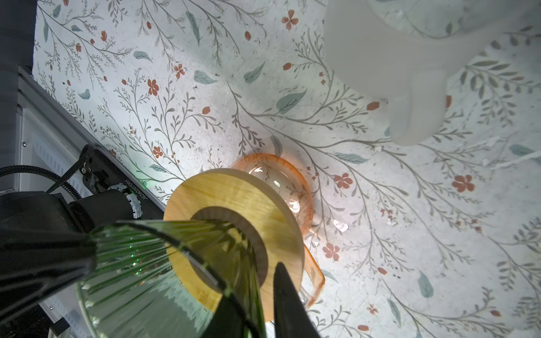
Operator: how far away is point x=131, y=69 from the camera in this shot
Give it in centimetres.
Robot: Roughly 24.5 centimetres.
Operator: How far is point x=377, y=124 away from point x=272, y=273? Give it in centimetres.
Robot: 14.2 centimetres
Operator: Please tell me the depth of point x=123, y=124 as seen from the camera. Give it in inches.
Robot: About 10.6 inches.
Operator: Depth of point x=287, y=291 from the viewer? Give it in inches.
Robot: Close to 2.9 inches.
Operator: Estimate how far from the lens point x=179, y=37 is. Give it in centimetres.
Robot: 21.2 centimetres, roughly.
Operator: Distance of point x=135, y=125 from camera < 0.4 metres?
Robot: yep
